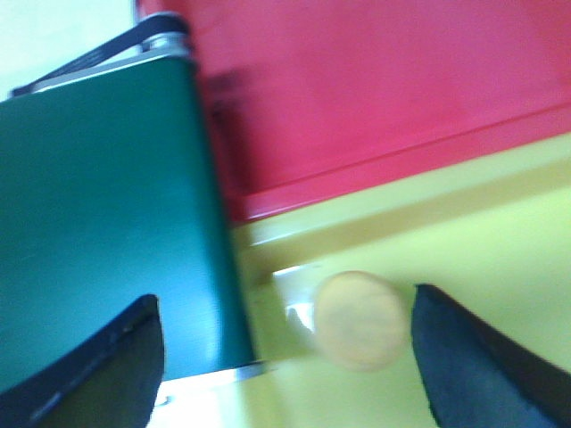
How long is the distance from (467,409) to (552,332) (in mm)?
177

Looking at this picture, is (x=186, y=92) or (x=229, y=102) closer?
(x=186, y=92)

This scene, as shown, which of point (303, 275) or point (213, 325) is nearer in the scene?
point (213, 325)

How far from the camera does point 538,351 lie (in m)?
0.227

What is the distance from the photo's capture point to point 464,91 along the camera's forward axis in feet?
0.882

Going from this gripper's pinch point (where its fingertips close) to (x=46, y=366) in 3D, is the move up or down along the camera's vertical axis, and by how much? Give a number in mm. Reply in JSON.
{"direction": "down", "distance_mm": 38}

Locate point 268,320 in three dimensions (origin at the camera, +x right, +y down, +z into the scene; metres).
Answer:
(-0.008, 0.066, 0.249)

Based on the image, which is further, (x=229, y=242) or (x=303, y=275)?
(x=303, y=275)

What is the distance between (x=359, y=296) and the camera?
0.172 meters

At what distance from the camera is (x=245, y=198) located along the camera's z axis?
24.0 centimetres

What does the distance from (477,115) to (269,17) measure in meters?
0.149

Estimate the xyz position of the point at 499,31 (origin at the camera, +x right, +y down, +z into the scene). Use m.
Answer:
(0.135, -0.107, 0.276)

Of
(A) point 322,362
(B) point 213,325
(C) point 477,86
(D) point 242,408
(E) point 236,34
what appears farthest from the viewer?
(E) point 236,34

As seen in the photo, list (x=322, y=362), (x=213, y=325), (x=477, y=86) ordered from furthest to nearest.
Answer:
(x=477, y=86) → (x=322, y=362) → (x=213, y=325)

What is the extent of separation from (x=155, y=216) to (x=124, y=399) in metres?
0.118

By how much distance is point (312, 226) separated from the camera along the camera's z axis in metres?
0.229

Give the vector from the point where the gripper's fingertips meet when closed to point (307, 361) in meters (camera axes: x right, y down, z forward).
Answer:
(0.010, 0.054, 0.125)

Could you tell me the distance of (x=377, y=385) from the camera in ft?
0.767

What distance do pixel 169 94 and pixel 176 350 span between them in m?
0.119

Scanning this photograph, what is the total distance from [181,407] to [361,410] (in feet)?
0.321

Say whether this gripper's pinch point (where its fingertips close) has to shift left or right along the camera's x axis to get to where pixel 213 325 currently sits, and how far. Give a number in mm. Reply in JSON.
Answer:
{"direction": "left", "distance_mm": 32}

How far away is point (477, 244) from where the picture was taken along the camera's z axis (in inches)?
9.60

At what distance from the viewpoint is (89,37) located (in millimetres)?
314

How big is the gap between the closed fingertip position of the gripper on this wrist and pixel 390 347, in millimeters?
66

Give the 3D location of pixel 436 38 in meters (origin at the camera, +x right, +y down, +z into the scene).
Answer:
(0.097, -0.104, 0.280)

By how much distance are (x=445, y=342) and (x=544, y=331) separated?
0.171m

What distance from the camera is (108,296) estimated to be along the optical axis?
194 millimetres
